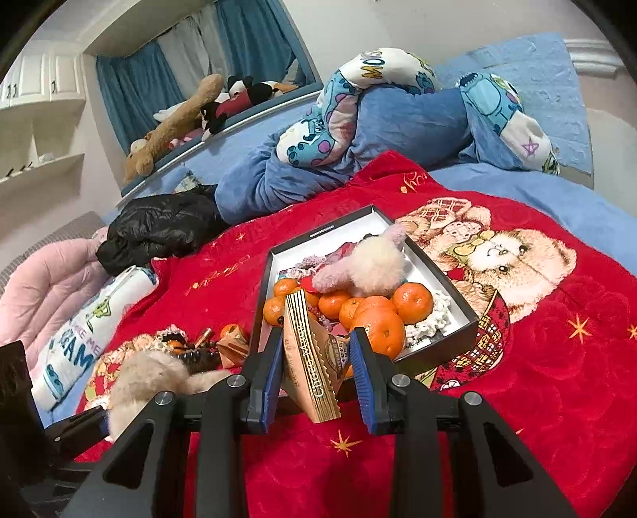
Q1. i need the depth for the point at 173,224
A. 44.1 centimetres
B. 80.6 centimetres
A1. B

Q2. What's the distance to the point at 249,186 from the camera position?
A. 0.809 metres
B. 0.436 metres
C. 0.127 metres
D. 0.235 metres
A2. A

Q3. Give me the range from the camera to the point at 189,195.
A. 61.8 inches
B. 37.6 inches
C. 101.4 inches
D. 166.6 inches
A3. B

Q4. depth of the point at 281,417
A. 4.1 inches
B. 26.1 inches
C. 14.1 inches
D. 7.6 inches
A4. D

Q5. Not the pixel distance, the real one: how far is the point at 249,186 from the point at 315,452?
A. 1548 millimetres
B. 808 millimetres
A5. B

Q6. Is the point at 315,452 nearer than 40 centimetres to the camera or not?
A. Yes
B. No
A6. A

